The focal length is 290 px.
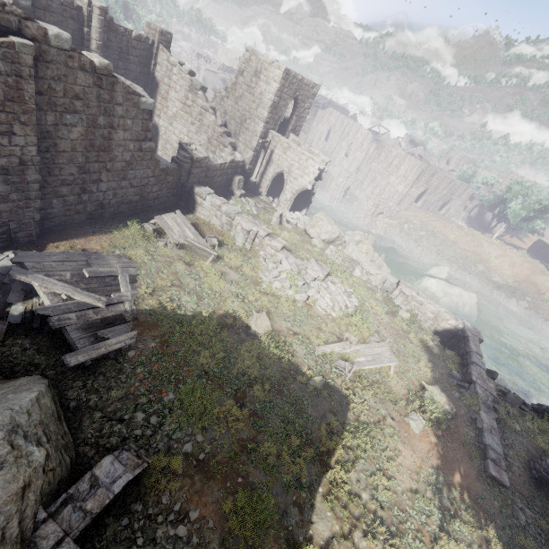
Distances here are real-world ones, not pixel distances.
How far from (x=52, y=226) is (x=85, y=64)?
6383 mm

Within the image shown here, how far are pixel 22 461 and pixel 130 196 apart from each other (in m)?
12.5

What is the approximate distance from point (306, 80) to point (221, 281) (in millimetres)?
20579

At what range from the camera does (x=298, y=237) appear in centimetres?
2068

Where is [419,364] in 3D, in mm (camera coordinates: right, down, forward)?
(7118, 4388, 13928)

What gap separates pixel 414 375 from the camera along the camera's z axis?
13.1 meters

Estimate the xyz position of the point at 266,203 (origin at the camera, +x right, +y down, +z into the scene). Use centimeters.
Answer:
(-71, -640, 2595)

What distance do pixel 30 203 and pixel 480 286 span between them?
43.7m

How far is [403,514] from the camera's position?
26.4 ft

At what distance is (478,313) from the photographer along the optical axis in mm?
29895

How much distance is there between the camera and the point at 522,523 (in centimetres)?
910

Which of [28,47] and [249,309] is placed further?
[249,309]

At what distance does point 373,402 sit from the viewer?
11.0m

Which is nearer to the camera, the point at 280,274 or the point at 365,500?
the point at 365,500

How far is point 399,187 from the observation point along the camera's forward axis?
142ft

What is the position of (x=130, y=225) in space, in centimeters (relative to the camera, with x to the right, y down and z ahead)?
(-684, -234, 1372)

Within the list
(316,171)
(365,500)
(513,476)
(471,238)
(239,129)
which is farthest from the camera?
(471,238)

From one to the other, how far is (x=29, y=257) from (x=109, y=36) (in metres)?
17.7

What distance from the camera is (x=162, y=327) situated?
1041cm

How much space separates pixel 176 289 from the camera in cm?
1225

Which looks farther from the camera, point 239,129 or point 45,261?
point 239,129

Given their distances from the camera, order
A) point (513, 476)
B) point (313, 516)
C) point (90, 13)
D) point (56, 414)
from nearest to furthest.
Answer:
point (56, 414)
point (313, 516)
point (513, 476)
point (90, 13)

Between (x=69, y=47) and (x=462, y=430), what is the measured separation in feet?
64.4
